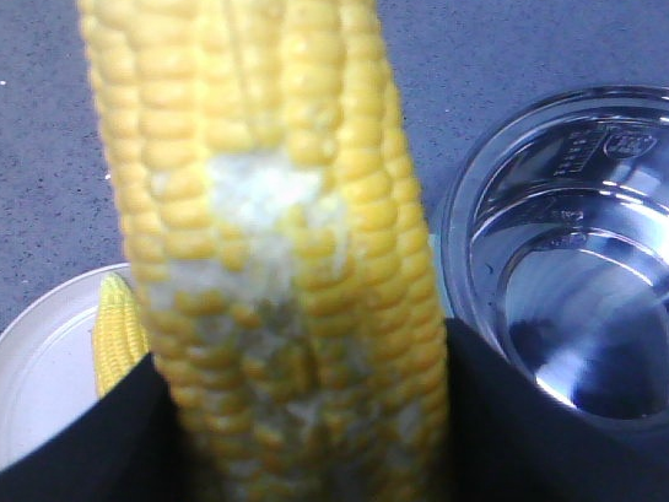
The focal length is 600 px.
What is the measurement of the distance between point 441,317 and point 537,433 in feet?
0.094

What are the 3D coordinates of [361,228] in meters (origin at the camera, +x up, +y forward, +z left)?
(0.003, 0.089, -0.004)

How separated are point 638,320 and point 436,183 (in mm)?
171

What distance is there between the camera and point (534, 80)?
530mm

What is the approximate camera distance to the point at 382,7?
57.2 cm

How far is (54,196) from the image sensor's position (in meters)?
0.471

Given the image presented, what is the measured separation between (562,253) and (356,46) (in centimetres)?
37.6

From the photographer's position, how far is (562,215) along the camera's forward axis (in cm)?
42.4

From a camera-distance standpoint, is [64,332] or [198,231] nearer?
[198,231]

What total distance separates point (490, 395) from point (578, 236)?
367 mm

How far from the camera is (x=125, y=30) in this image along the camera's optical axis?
0.080 meters

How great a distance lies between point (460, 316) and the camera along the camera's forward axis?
0.308 m

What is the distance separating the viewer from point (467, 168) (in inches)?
13.61

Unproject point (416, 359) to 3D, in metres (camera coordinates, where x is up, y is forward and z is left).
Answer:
(-0.017, 0.098, -0.013)

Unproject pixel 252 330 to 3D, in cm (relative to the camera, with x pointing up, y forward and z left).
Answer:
(-1.2, 8.9, 1.2)

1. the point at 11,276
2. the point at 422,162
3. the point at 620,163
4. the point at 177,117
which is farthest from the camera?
the point at 422,162

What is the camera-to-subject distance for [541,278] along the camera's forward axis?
16.71 inches

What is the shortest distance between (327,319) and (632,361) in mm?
374

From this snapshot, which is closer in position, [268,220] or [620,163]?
[268,220]

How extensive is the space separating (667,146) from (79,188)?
41.9 centimetres

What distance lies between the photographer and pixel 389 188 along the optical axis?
91mm

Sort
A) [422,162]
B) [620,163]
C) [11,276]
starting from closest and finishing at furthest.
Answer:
[620,163]
[11,276]
[422,162]

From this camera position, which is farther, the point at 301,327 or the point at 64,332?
the point at 64,332
